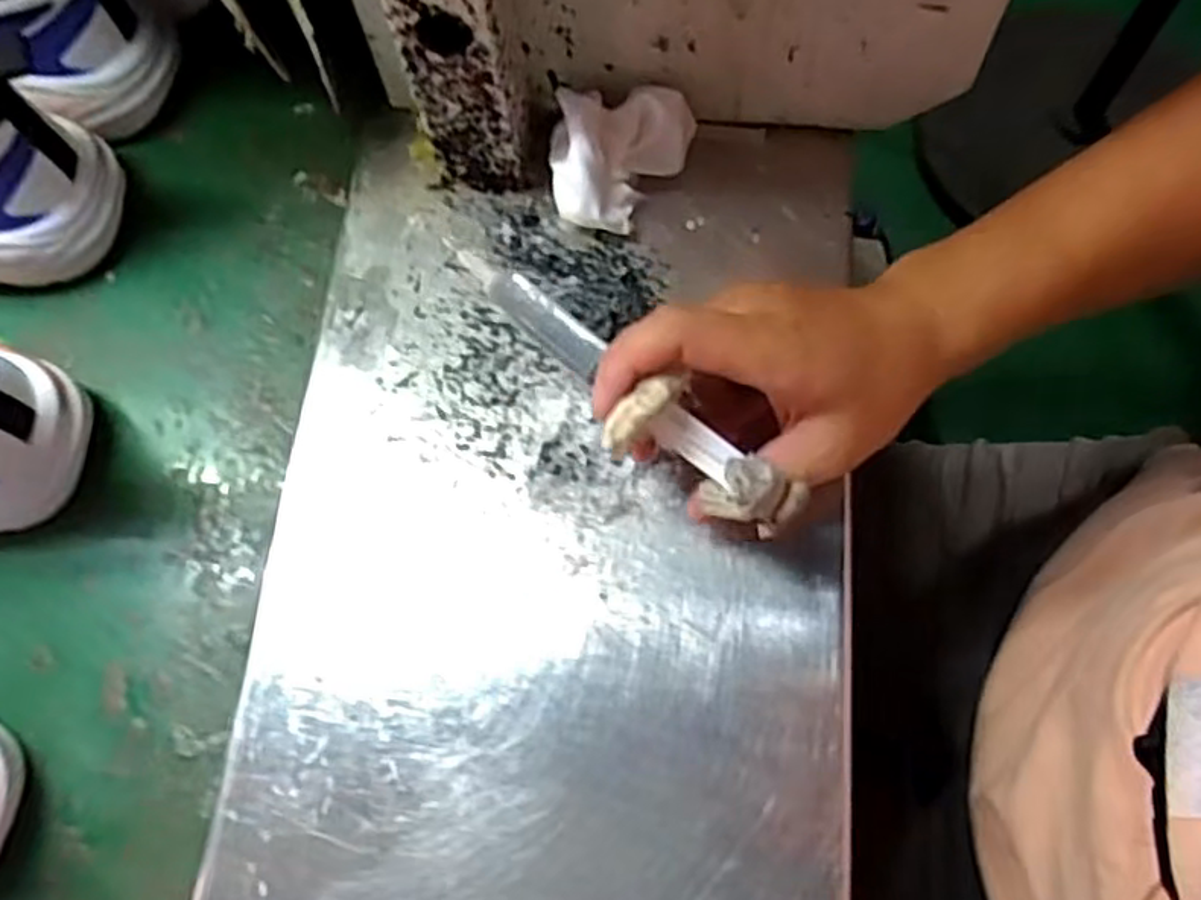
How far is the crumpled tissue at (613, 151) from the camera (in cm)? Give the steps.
Endpoints: (629, 95), (629, 233)
Actual size ≈ 6.3 cm
Size in pixels = 233 − 95 = 138 px
Focal length ≈ 930 px
Distance = focal length × actual size ÷ size in pixels = 930 × 6.3 ÷ 138 = 42.5 cm
